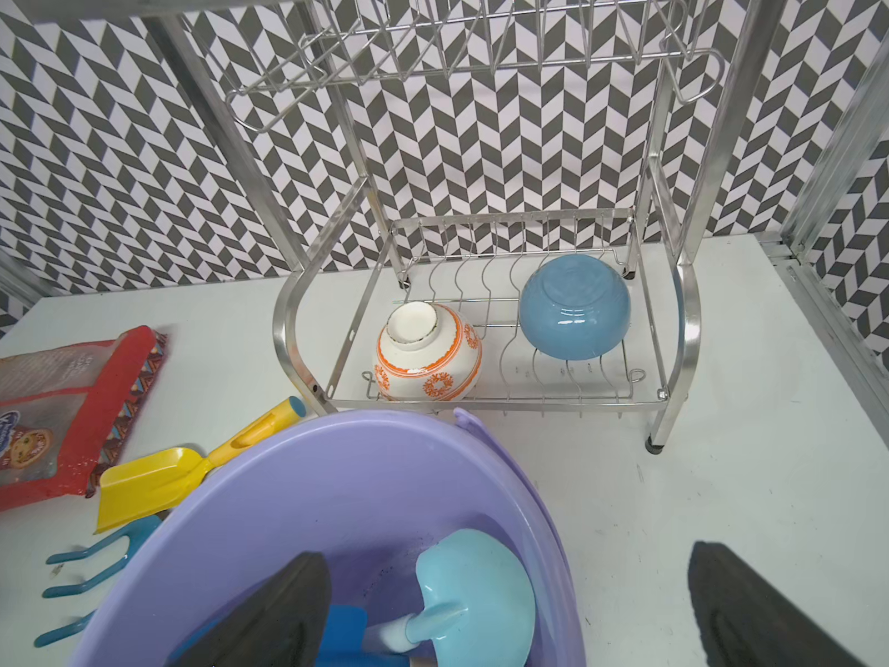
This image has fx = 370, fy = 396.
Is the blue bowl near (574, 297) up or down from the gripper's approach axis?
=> down
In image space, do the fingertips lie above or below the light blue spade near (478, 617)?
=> above
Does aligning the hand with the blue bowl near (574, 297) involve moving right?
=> yes
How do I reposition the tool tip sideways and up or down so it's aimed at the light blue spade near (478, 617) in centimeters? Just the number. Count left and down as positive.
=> (0.7, 11.7)
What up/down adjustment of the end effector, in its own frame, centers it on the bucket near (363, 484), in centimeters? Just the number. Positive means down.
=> 8.4
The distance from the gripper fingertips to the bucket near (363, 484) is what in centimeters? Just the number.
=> 15.7
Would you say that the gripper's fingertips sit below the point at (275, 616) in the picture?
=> no
